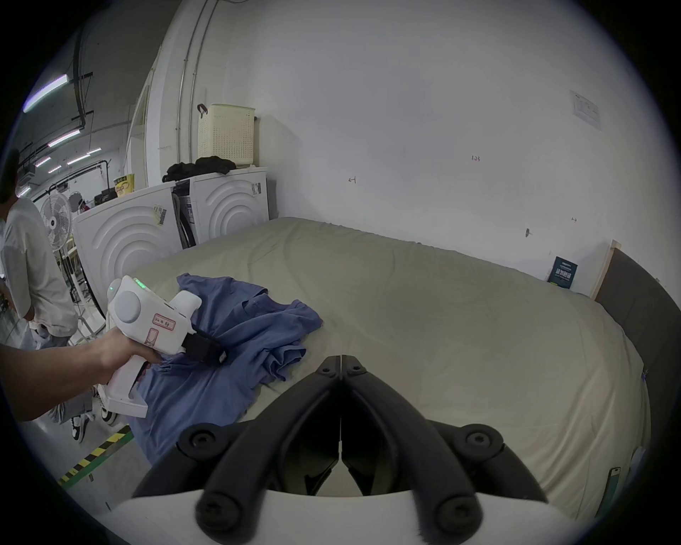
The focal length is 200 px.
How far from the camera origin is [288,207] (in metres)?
1.38

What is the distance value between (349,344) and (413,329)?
0.15 m

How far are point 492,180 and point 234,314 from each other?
1.12 metres

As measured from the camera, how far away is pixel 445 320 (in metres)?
0.43

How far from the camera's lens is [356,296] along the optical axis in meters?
0.51

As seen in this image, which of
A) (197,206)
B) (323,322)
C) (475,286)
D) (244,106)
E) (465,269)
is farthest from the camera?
(244,106)

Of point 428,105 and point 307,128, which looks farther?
point 307,128

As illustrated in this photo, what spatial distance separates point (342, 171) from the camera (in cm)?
107.6

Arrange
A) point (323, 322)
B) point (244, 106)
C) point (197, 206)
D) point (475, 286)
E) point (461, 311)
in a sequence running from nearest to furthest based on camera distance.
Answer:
point (323, 322) < point (461, 311) < point (475, 286) < point (197, 206) < point (244, 106)

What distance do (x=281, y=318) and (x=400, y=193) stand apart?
0.88 metres

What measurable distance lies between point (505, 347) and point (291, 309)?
498 millimetres

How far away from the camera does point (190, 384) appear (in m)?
0.25

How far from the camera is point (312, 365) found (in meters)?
0.33

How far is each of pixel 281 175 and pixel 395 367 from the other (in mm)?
1417

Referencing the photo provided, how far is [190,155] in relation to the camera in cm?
126.9

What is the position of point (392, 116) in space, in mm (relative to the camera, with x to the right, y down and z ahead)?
(266, -798, 804)

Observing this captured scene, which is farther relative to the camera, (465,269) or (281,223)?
(281,223)

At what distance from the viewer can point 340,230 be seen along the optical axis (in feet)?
3.34

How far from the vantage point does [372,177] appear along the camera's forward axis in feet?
3.30

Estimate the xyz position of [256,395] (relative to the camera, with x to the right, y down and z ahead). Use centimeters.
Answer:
(-13.3, 19.6, 26.5)

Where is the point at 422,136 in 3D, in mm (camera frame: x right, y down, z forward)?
(398, -667, 784)

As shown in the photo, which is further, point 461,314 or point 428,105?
point 428,105

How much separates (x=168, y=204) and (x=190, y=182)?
16.0cm
